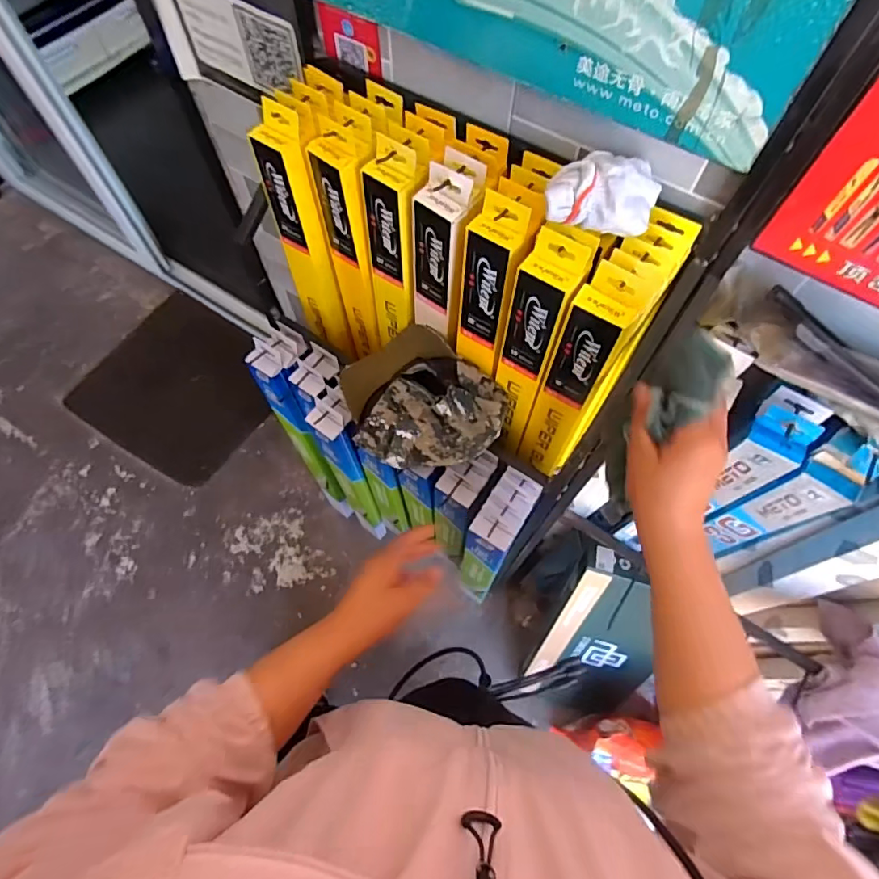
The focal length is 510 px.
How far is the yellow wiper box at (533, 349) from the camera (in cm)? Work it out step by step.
Edge pixels: (588, 233), (502, 443)
Actual size ≈ 27.4 cm
Size in pixels = √((588 - 502)² + (443 - 233)²) = 227 px
Depth = focal length × actual size / size in pixels = 510 × 27.4 / 227 = 61.6 cm
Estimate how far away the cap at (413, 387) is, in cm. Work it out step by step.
Edge pixels: (342, 394), (506, 394)
Actual size ≈ 21.7 cm
Size in pixels = 506 - 342 = 164 px
Depth = focal length × actual size / size in pixels = 510 × 21.7 / 164 = 67.5 cm
